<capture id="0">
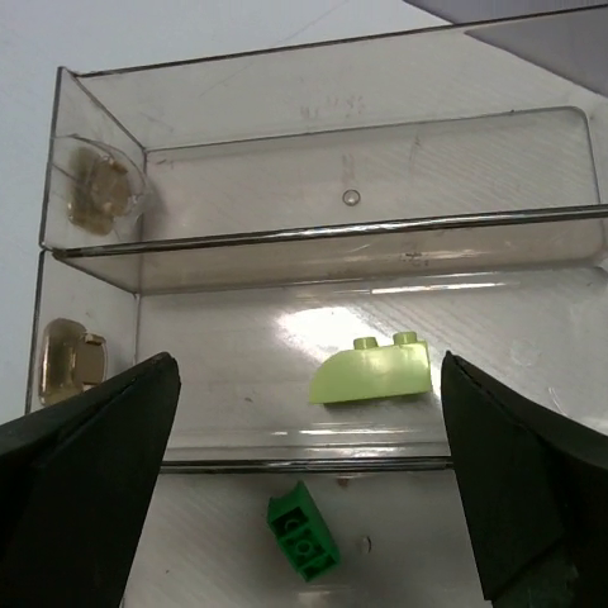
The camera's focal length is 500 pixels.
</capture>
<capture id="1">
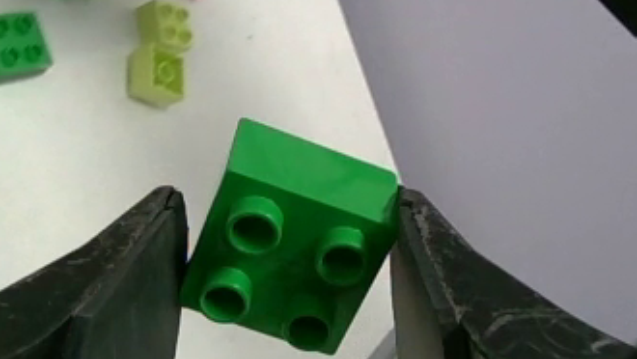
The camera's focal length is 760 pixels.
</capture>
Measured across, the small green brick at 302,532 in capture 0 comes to 0.021 m.
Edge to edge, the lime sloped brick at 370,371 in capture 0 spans 0.024 m.
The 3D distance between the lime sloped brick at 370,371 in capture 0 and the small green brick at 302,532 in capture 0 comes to 0.070 m.
